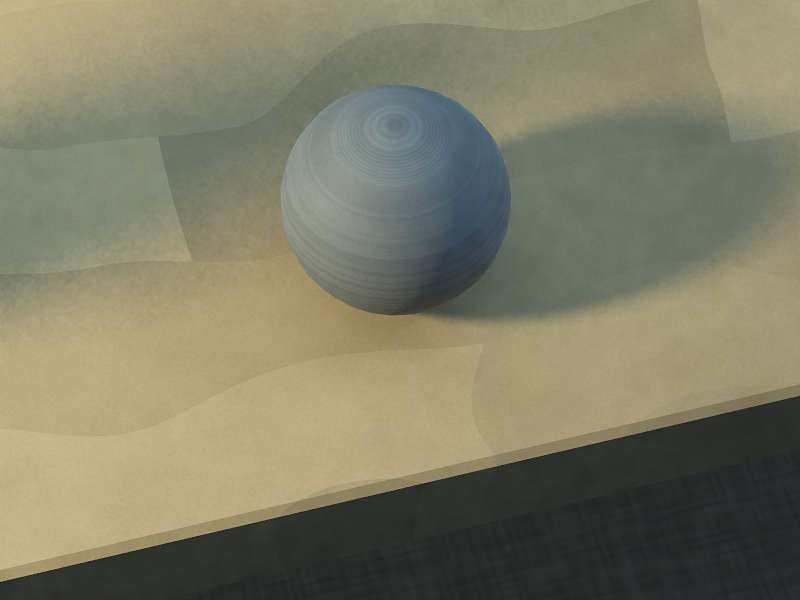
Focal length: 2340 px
**Question:** please estimate depth for the ball at (395, 199)
No need to be exact. Answer in a sentence.
**Answer:** Looking through the camera, the ball at (395, 199) is about 548 mm away.

**Question:** Can you tell how far the point at (441, 62) is from the camera? No need to be exact. Answer in a sentence.
**Answer:** Along the camera's viewing axis, the point at (441, 62) is 641 mm out.

**Question:** distance from camera to the point at (365, 82)? No need to be exact. Answer in a sentence.
**Answer:** Seen from the camera, the point at (365, 82) lies at a depth of 637 mm.

**Question:** How far away does the point at (442, 264) sit from the point where this was shot? No need to be exact. Answer in a sentence.
**Answer:** The depth at the point at (442, 264) is 556 mm.

